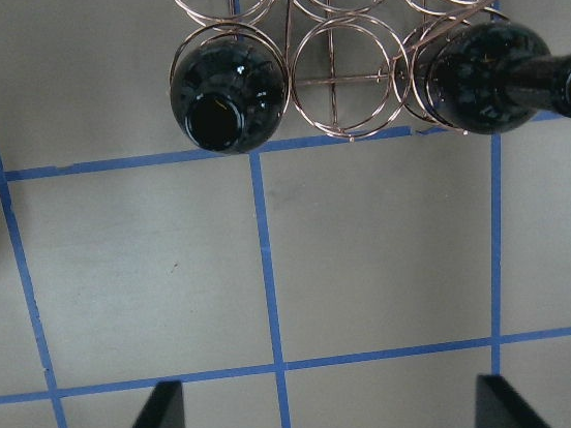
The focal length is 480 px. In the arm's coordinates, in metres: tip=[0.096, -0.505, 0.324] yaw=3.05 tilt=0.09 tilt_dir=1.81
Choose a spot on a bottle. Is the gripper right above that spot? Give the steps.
Bottle: at (234, 73)
Where the gripper would land: (294, 211)
Gap right in the picture ≈ -0.039 m
Gap up in the picture ≈ 0.115 m
Picture right, in the arm's axes = (cos(yaw), sin(yaw)) = (cos(3.05), sin(3.05)) = (-0.996, 0.091)
Picture up, in the arm's axes = (-sin(yaw), cos(yaw)) = (-0.091, -0.996)
Move = gap right × picture right + gap up × picture up = -0.039 × (-0.996, 0.091) + 0.115 × (-0.091, -0.996) = (0.028, -0.118) m
Target = tip + move = (0.096, -0.505) + (0.028, -0.118) = (0.124, -0.623) m
Distance to move = √(0.028² + (-0.118)²) = 0.121 m
Lined up (within 0.02 m)? 0.121 ≥ 0.02, so no
